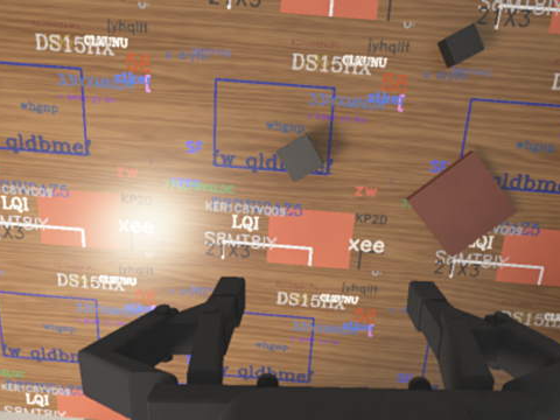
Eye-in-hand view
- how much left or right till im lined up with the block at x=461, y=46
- Right: 141 mm.
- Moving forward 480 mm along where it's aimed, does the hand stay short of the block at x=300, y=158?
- No.
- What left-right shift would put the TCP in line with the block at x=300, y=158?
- Left: 13 mm.
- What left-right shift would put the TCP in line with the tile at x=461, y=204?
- Right: 163 mm.
